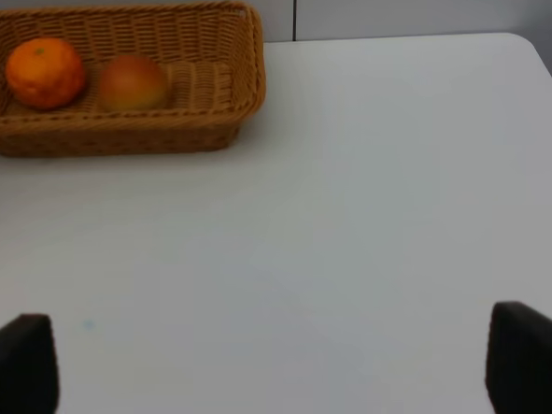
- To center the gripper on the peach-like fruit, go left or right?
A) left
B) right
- A
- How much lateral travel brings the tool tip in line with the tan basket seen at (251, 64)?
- Left: 0.003 meters
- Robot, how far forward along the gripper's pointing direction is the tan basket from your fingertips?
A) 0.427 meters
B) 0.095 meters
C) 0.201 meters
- A
